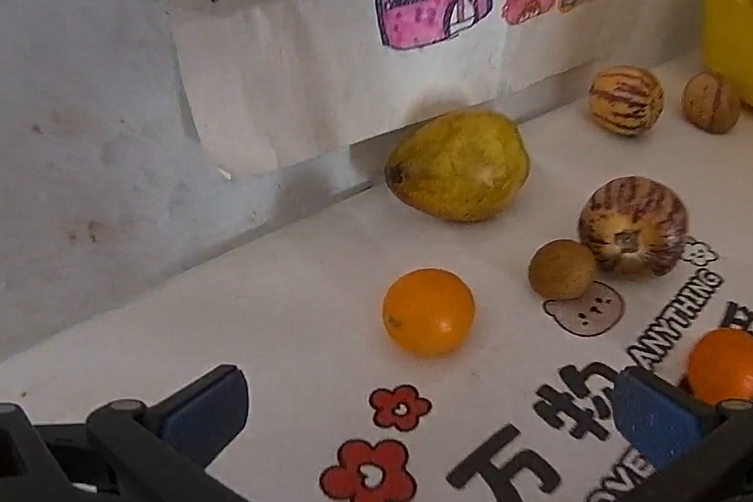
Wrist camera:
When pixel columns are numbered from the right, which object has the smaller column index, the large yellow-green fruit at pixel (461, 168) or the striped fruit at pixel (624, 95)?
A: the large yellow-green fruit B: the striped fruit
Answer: B
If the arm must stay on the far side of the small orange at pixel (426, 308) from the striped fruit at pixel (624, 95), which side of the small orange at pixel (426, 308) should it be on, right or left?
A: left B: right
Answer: A
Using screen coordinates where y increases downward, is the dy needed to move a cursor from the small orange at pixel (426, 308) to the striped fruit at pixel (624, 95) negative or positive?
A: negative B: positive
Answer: A
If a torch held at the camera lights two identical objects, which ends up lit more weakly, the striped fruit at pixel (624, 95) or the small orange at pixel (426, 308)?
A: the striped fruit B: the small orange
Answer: A
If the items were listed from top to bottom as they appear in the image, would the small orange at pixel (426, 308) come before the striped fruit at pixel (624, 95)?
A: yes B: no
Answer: B
